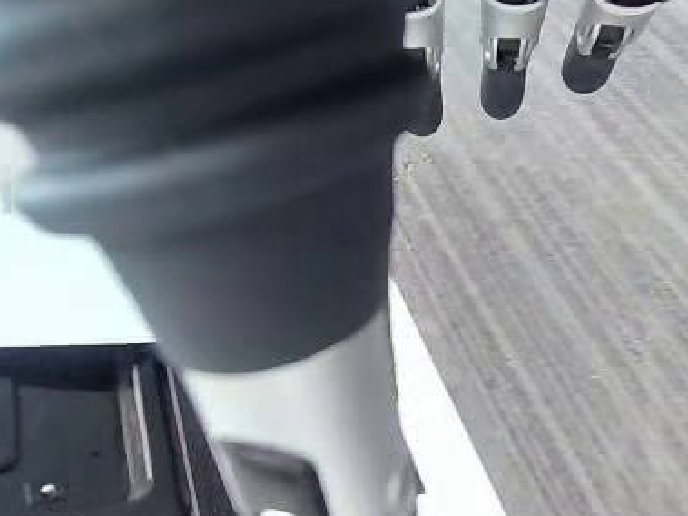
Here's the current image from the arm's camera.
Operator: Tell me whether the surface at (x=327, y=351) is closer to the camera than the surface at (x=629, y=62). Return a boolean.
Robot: True
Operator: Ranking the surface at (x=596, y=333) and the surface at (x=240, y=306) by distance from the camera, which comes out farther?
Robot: The surface at (x=596, y=333).
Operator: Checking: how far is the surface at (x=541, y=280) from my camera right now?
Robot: 0.710 m.
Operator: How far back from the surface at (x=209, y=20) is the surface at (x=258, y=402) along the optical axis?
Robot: 0.037 m.
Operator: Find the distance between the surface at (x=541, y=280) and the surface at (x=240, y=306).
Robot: 0.693 m.
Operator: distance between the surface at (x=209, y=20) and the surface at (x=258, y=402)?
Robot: 0.057 m.
